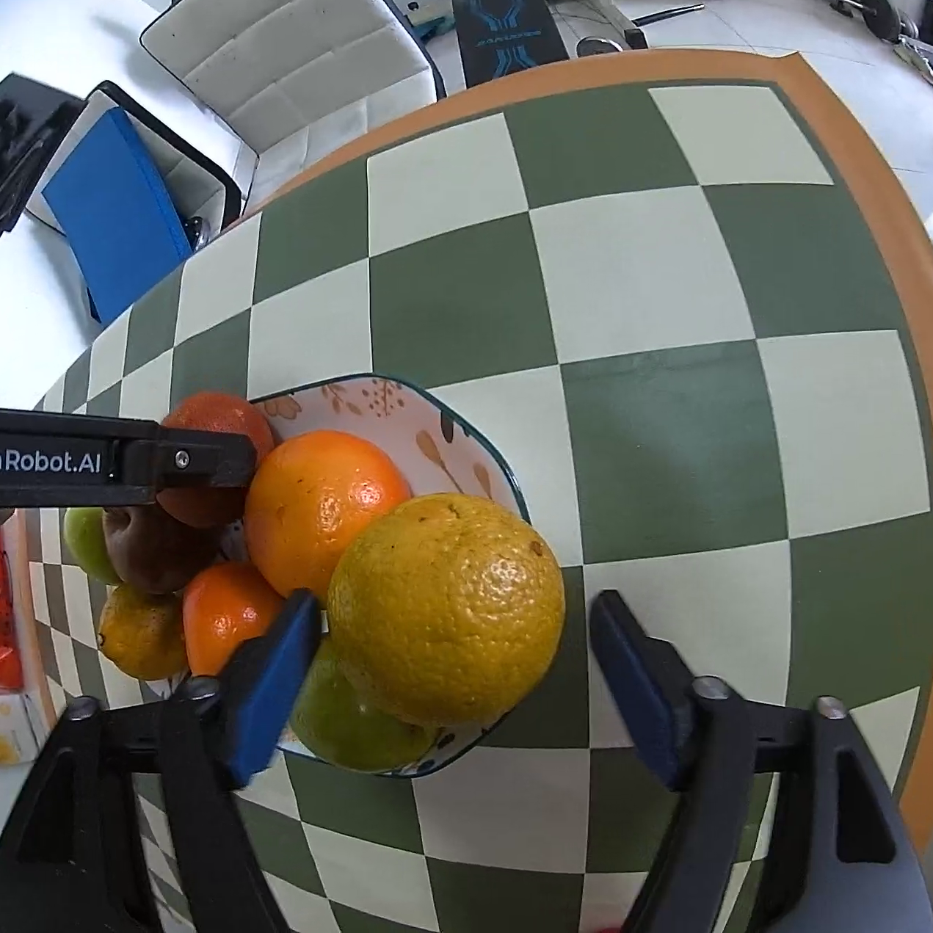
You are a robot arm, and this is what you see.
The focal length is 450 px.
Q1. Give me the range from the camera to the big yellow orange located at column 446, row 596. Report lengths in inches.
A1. 3.5 inches

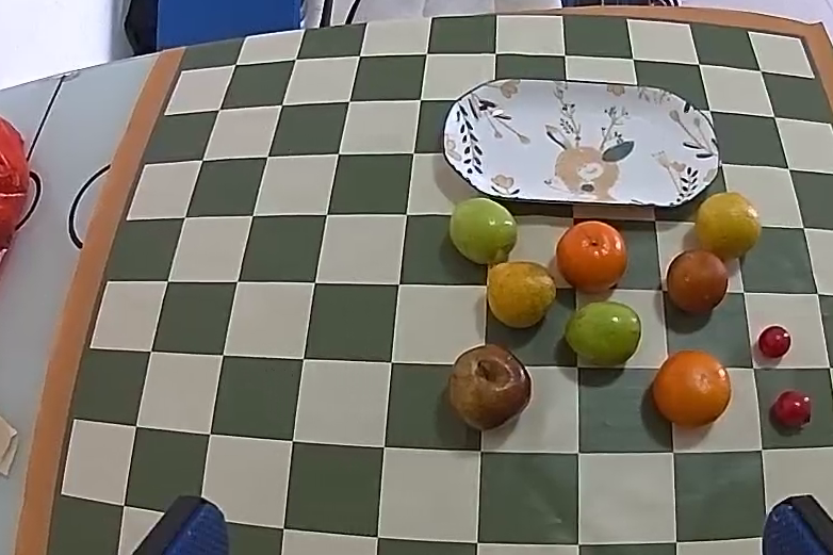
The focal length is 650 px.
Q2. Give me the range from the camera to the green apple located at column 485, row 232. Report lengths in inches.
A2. 22.1 inches

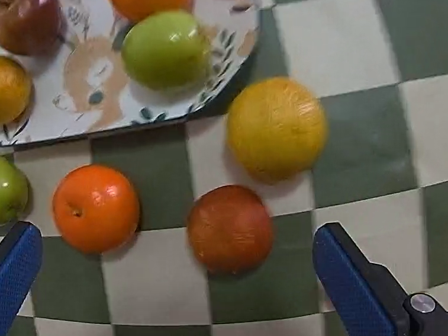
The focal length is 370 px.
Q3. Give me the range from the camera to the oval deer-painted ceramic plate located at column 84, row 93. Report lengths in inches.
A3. 11.1 inches

